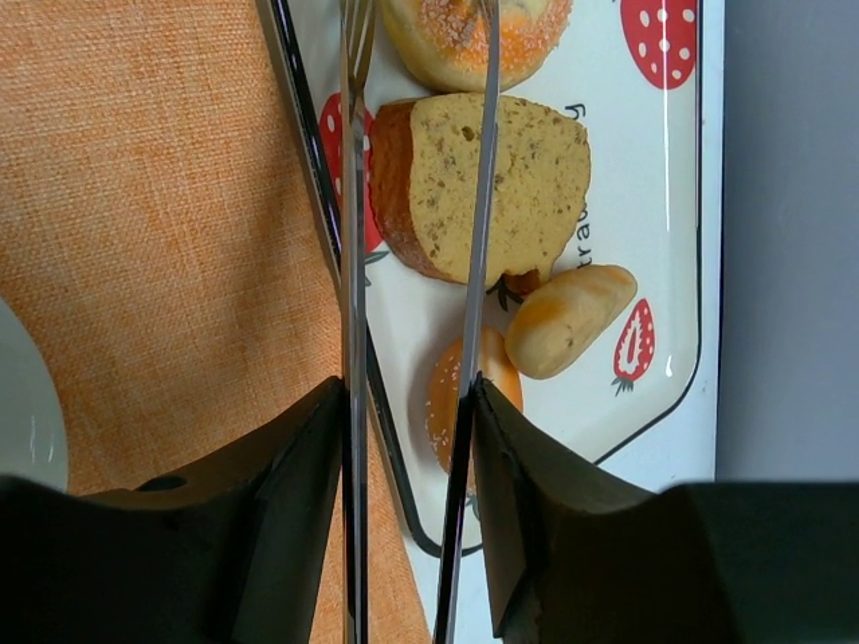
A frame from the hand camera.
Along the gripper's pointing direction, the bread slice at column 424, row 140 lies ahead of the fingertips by 11.7cm.
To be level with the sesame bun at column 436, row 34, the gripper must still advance 13.5cm.
